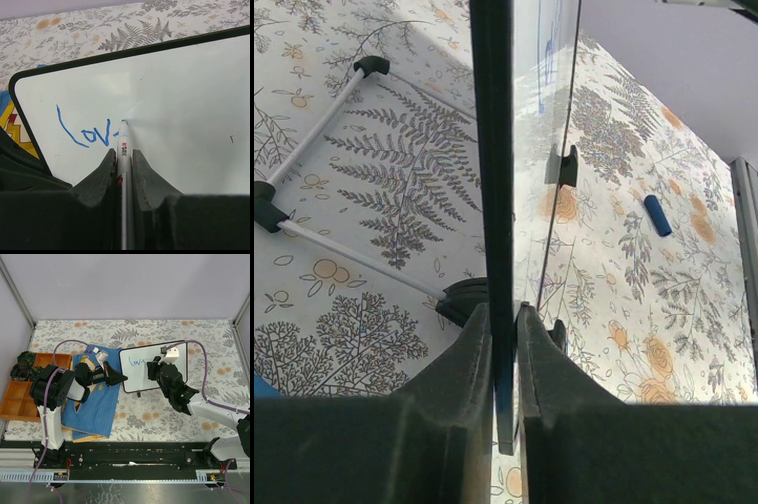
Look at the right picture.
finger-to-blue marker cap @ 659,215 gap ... 329 mm
